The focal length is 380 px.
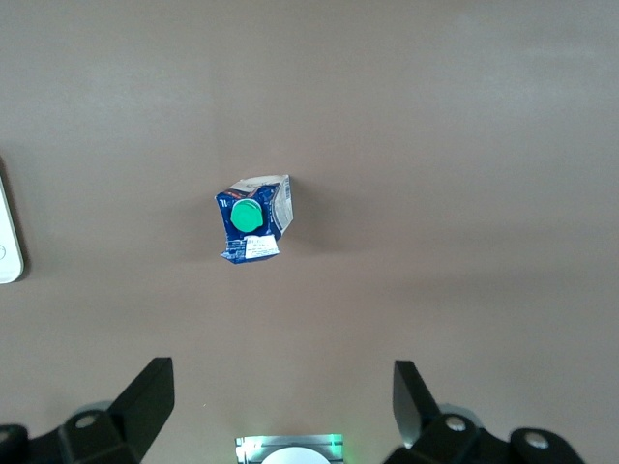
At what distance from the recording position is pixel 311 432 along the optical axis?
685 millimetres

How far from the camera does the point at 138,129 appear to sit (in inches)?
22.00

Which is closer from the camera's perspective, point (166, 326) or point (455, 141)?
point (455, 141)

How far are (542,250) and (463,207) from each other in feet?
0.502

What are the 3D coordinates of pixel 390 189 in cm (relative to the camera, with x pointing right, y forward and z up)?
(12.1, 58.1, 6.8)

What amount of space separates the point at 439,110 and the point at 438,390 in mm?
477

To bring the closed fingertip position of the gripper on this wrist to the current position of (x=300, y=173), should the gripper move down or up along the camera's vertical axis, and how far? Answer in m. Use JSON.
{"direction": "up", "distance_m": 0.152}

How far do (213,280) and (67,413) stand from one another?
382 millimetres

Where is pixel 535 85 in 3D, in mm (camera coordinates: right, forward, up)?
(328, 545, 218)

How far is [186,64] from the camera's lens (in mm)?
538

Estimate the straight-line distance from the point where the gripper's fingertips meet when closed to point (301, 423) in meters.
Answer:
0.592

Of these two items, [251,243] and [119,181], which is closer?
[251,243]

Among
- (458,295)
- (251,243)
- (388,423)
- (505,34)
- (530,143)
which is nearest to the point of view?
(251,243)

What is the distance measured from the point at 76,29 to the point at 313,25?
33.7cm

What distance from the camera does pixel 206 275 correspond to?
613 mm

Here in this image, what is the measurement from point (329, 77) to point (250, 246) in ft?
0.970

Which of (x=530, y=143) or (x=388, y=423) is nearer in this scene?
(x=530, y=143)

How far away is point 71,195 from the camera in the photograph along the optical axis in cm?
58.2

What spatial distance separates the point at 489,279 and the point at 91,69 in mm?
695

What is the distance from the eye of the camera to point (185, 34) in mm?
529

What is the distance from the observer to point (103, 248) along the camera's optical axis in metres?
0.602

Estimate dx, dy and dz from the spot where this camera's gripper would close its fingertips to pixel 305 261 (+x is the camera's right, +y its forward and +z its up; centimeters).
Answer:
(0.0, 44.4, 1.4)

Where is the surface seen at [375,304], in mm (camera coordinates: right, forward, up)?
(107, 626, -120)

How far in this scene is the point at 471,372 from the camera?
65.6cm

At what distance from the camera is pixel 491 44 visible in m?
0.532

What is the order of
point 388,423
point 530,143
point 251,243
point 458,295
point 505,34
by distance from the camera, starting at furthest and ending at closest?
point 388,423, point 458,295, point 530,143, point 505,34, point 251,243

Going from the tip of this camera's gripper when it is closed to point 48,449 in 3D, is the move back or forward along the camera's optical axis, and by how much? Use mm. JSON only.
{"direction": "back", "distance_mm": 63}
